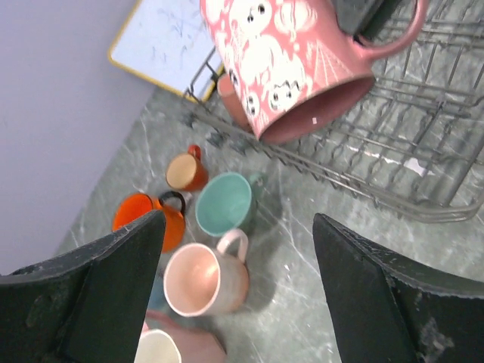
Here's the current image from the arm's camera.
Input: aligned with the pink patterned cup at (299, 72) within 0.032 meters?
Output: No
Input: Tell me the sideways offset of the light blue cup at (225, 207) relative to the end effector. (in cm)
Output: Left by 2.8 centimeters
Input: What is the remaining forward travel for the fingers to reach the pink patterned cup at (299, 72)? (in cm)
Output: Approximately 7.5 centimeters
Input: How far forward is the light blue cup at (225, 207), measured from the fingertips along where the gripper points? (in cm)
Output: Approximately 19.2 centimeters
